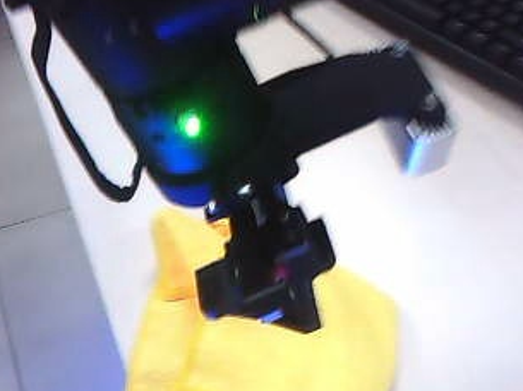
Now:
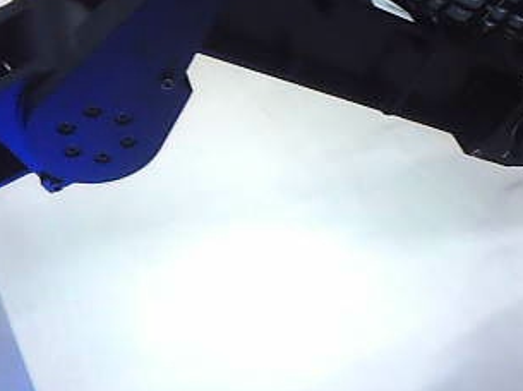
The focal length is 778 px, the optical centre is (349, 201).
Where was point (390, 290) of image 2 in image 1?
[481, 305]
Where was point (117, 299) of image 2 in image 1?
hidden
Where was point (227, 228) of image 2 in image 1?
hidden
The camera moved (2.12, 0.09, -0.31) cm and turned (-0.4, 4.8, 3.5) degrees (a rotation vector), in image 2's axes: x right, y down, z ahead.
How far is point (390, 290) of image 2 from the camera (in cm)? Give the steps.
In image 1: (481, 305)
Lens distortion: small
With the camera's turn undone = (481, 305) rotated by (0.4, -4.8, -3.5) degrees = (421, 292)
Parallax in x = 421 - 390 = 31 px
Pixels from centre = 421 - 349 = 72 px
Depth = (focal length × move right - pixels from centre × move ahead) / parallax = (778 × 2.12 - 72 × (-0.31)) / 31 = (1649.36 - (-22.32)) / 31 = 1671.68 / 31 = 53.9 cm
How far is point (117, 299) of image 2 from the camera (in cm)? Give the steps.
In image 1: hidden, so can't triangulate
Estimated depth ≈ 51.9 cm
